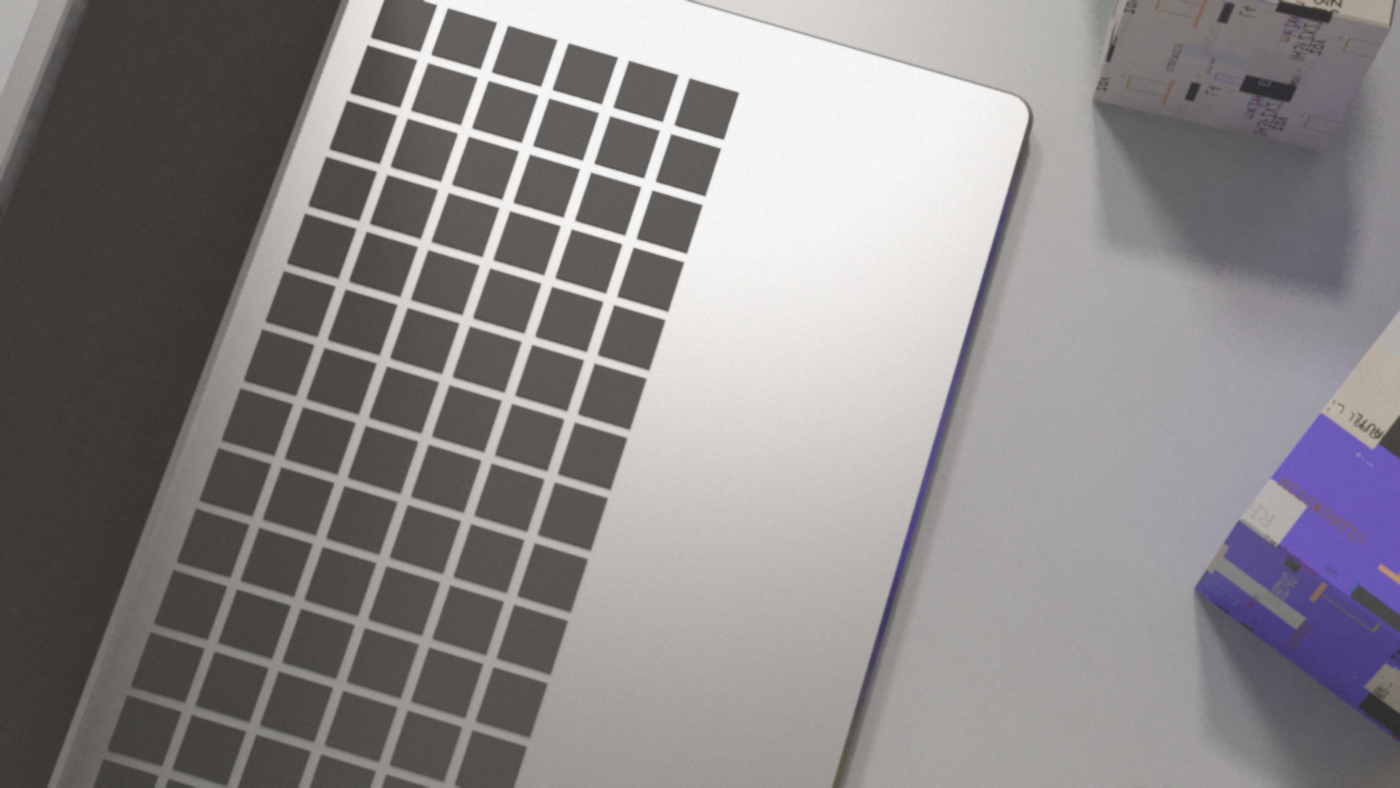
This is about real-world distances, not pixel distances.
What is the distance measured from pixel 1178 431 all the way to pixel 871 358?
0.094 meters

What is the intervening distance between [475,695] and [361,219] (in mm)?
148

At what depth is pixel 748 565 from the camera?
3.111 feet

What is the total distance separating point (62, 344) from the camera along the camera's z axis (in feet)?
2.753

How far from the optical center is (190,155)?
897 millimetres

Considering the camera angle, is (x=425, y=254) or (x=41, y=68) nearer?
(x=41, y=68)

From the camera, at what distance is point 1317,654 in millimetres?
937

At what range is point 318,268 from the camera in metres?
0.972

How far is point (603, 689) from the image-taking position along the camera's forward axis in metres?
0.935

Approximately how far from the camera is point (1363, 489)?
0.899m

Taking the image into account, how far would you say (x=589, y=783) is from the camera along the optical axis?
0.926 meters

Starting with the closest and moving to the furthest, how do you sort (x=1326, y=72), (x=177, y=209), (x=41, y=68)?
(x=41, y=68)
(x=177, y=209)
(x=1326, y=72)

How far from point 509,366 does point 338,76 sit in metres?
0.106

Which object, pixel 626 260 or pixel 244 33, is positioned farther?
pixel 626 260

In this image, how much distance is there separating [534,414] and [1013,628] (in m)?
0.151

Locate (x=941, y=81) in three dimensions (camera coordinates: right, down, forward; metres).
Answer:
(0.073, -0.094, 0.999)

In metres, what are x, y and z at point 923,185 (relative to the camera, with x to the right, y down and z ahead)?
(0.066, -0.062, 0.988)
